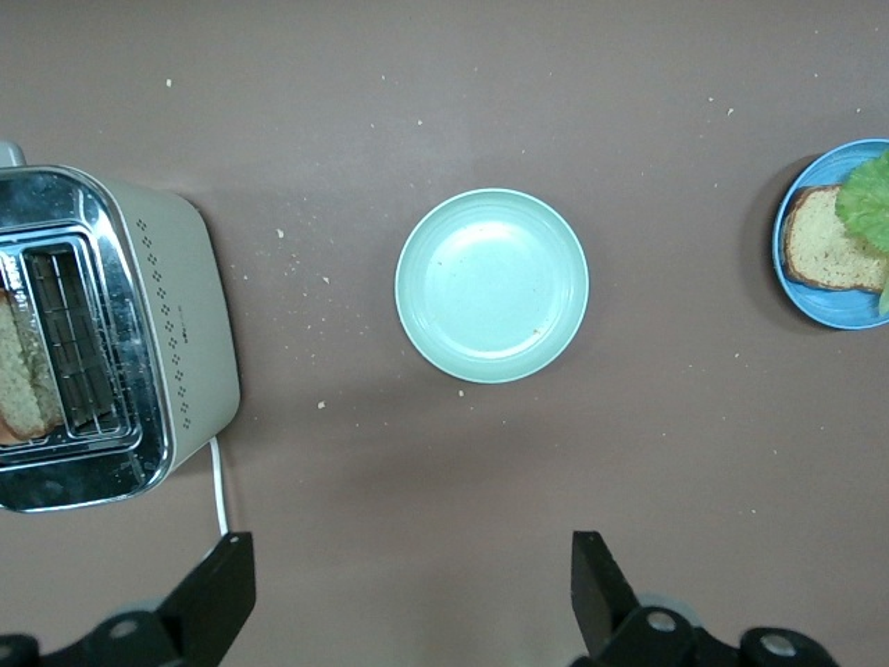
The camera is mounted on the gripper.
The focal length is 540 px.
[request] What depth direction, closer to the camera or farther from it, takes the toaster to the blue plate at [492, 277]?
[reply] farther
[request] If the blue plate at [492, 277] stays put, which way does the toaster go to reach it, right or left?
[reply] right
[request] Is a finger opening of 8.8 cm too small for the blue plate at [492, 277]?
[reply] Yep.
